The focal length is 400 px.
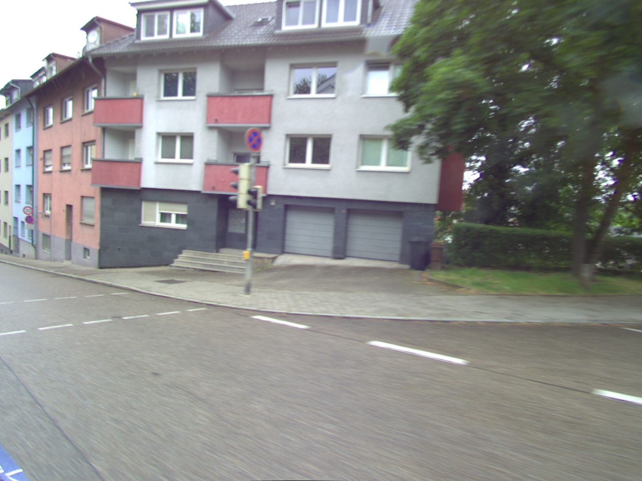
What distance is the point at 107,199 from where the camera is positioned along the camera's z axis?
18.2m

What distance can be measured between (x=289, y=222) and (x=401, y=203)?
455 centimetres

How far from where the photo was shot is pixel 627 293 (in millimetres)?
10568

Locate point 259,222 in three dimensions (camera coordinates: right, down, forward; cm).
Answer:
(-256, -73, 1642)

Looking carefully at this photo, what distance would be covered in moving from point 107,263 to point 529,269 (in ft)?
57.9

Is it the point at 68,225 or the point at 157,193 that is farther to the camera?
the point at 68,225

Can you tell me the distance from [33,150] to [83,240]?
445 inches

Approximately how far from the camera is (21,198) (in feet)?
97.4

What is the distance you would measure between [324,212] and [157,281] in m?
6.80

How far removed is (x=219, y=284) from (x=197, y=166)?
6.54 metres

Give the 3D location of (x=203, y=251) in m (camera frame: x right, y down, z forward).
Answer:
(-5.08, 0.48, 17.03)

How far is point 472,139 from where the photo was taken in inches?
344

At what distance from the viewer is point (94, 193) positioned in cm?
1934

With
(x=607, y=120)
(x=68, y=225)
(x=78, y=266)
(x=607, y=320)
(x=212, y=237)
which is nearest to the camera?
(x=607, y=120)

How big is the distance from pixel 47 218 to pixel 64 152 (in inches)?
199

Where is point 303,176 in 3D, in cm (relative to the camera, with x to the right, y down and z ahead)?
(-68, -244, 1566)

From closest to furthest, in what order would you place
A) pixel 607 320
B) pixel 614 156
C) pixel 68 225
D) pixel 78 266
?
pixel 607 320 < pixel 614 156 < pixel 78 266 < pixel 68 225

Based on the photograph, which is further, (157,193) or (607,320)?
(157,193)

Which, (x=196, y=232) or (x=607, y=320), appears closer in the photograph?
(x=607, y=320)

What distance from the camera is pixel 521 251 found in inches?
533

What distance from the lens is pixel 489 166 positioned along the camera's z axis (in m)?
22.8

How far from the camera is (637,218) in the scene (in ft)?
88.5

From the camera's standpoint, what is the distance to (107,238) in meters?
18.3
